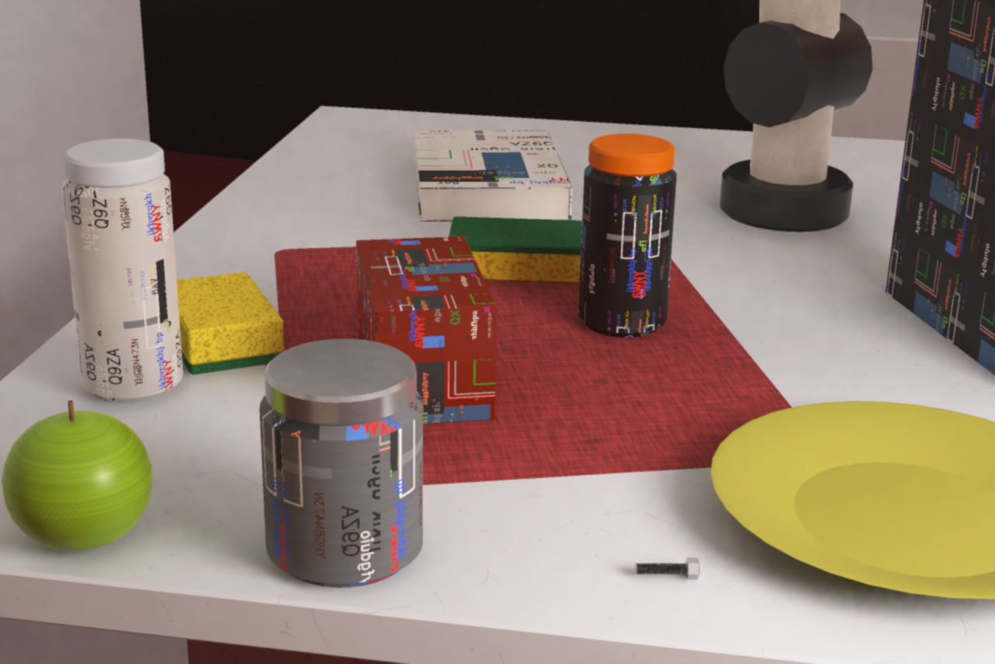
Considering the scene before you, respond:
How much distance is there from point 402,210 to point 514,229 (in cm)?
17.0

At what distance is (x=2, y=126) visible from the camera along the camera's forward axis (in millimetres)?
1313

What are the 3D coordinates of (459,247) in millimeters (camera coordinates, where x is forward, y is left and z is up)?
(939, 24, 55)

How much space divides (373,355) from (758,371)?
33.6 cm

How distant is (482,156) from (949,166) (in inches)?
17.92

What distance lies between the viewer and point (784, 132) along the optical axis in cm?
121.1

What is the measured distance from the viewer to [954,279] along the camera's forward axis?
39.10 inches

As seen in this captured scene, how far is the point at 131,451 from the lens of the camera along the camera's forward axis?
0.715m

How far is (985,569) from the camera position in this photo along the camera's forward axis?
721 mm

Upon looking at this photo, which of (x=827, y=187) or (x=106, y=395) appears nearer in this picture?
(x=106, y=395)

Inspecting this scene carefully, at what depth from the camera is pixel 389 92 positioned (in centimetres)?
433.0

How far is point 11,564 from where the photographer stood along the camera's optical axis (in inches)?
28.17

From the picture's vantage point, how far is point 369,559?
69.3cm

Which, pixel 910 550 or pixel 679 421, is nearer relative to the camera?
pixel 910 550

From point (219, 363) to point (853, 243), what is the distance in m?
0.549

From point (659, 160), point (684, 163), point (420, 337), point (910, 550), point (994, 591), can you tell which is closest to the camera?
point (994, 591)

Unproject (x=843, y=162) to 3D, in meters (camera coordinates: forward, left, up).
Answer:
(1.426, -0.340, 0.167)
